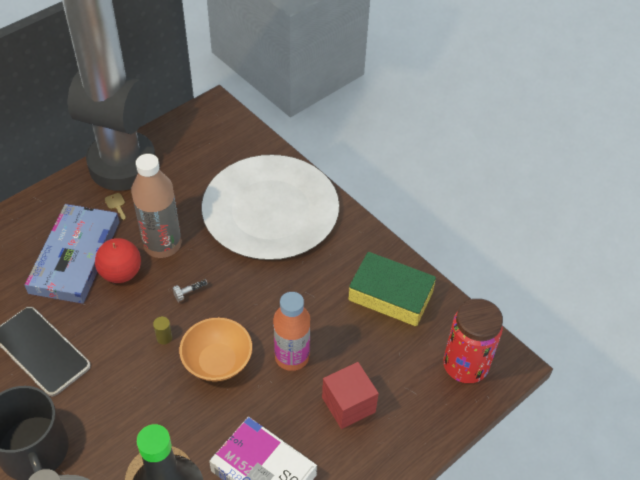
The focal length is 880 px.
<question>What's farther from the viewpoint: the spot at pixel (167,39) or the cylinder located at (162,330)?</question>
<answer>spot at pixel (167,39)</answer>
<question>Do you think the spot at pixel (278,131) or the sponge located at (391,288) is closer to the camera?</question>
<answer>sponge located at (391,288)</answer>
<question>Figure out the depth difference between the spot at pixel (550,323) and the closer spot at pixel (383,446)
Report lengths in feet. Digits only.</question>
<answer>3.1</answer>
<question>Let me know whether the phone located at (42,351) is farther from the camera than 9.2 ft. Answer yes or no.</question>
<answer>no</answer>
